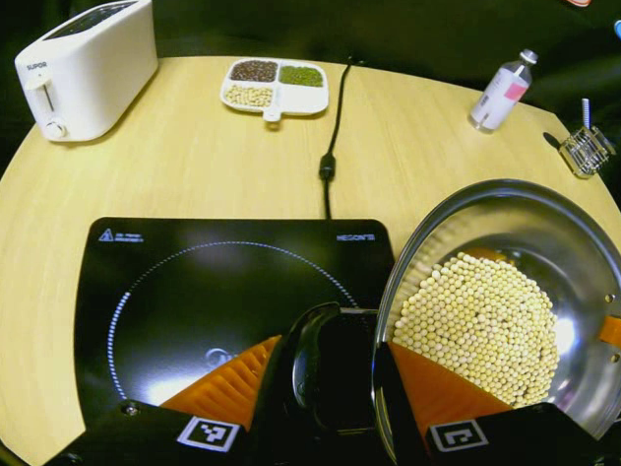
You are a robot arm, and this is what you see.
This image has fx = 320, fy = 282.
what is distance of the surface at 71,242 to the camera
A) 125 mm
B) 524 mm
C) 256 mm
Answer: C
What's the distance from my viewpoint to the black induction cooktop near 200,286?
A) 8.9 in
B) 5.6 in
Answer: A
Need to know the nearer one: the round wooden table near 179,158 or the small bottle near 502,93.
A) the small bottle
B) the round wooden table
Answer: B
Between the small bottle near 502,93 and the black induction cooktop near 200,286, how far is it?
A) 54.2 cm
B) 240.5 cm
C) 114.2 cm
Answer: A
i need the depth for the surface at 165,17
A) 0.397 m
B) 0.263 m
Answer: A
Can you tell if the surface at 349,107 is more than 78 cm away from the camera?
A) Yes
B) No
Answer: B
